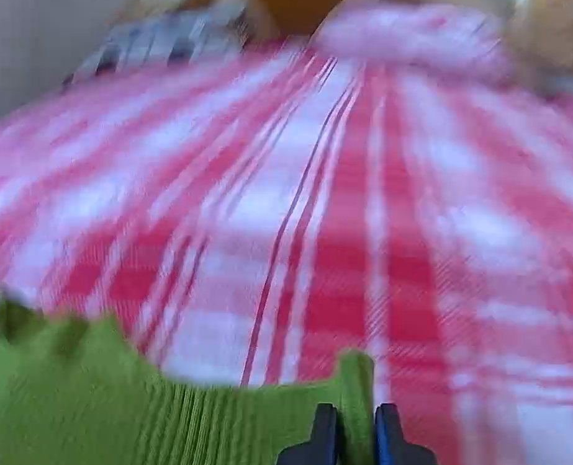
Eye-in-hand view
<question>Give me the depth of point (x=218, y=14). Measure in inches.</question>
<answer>Looking through the camera, point (x=218, y=14) is about 45.8 in away.</answer>
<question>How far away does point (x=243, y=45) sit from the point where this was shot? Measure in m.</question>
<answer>From the viewpoint of this photo, point (x=243, y=45) is 1.241 m away.</answer>
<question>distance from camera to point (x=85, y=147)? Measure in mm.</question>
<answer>From the lens, point (x=85, y=147) is about 399 mm away.</answer>
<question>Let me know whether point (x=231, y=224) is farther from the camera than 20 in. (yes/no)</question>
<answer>No</answer>
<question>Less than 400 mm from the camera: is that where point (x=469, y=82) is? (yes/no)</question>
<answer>No</answer>
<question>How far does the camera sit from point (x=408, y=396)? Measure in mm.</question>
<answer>The z-distance from the camera to point (x=408, y=396) is 127 mm.</answer>
